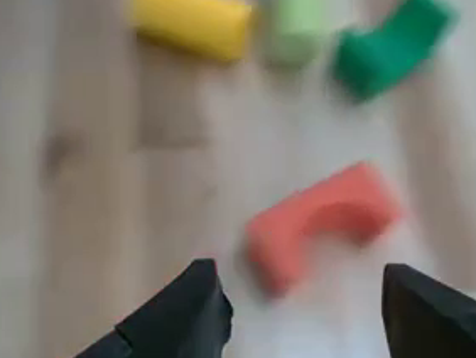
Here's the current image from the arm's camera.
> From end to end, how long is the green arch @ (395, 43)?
6.9cm.
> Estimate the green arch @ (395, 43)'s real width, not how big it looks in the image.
3.3cm.
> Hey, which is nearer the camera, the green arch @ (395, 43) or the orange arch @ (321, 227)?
The orange arch.
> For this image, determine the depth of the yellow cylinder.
27.7cm.
